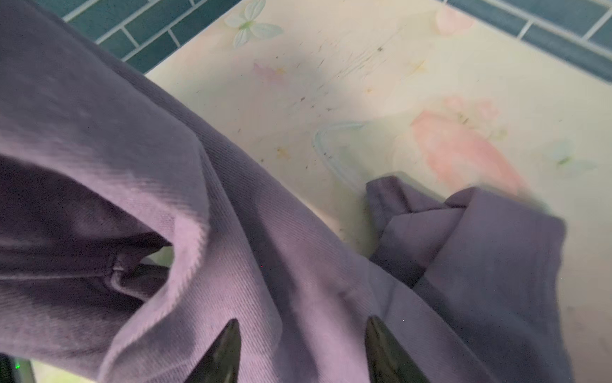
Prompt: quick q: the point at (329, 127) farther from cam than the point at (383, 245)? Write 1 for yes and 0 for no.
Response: 1

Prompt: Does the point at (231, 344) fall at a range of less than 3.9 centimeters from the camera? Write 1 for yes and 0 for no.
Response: 0

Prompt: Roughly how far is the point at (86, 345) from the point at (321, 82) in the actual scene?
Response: approximately 35.2 centimeters

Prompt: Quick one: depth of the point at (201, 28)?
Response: approximately 44.3 centimeters

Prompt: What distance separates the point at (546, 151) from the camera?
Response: approximately 27.7 centimeters

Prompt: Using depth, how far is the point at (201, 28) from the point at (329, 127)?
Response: approximately 33.1 centimeters

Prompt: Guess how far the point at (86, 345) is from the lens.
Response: approximately 12.7 centimeters

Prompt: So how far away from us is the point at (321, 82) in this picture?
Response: approximately 35.2 centimeters

